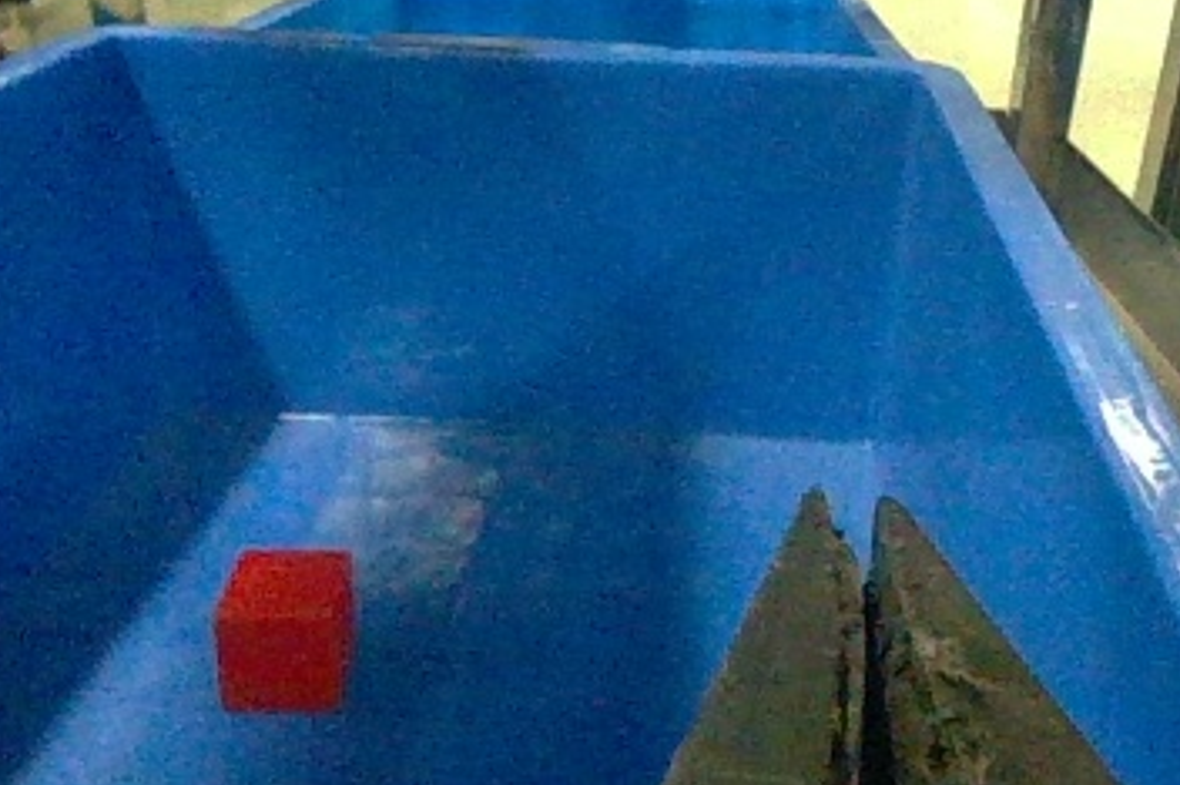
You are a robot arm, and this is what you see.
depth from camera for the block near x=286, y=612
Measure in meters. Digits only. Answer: 0.401
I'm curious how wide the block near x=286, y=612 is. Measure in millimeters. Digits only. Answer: 40
